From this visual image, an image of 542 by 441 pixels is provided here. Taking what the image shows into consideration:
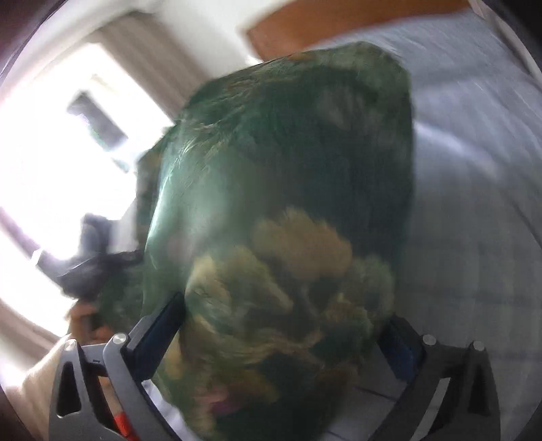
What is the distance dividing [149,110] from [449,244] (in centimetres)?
216.6

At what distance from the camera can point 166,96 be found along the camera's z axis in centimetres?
134.6

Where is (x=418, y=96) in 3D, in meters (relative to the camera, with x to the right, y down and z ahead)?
(0.329, -0.306, 0.311)

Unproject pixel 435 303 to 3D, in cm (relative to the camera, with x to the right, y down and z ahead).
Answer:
(12.1, 5.3, 11.4)

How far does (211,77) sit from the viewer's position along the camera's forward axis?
5.550 ft

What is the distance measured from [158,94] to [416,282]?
78.15 inches

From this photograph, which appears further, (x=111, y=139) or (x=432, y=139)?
(x=111, y=139)

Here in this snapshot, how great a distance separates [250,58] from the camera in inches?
55.32

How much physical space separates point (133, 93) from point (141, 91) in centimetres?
18.1

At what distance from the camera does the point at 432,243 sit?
0.14 m

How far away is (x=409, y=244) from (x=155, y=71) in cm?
206.9

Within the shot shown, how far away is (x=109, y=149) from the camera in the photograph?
4.716 feet

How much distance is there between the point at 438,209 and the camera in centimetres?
15.2

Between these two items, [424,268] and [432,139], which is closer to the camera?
[424,268]

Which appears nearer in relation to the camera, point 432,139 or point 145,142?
point 432,139

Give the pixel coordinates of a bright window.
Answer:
(50, 163)

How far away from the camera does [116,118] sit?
135.2 centimetres

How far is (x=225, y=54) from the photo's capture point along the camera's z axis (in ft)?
4.64
